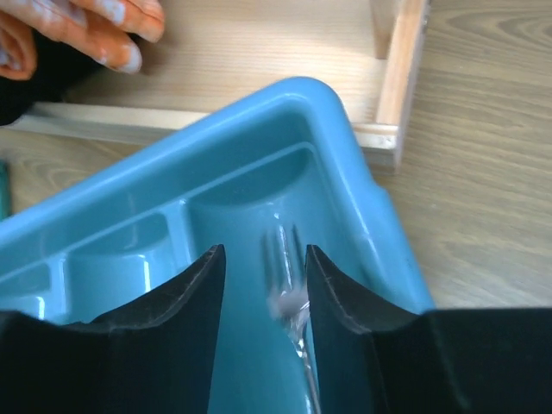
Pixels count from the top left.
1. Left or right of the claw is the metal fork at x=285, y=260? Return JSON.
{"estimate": "right"}
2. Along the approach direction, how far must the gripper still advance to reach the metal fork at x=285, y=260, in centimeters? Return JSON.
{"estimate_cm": 5}
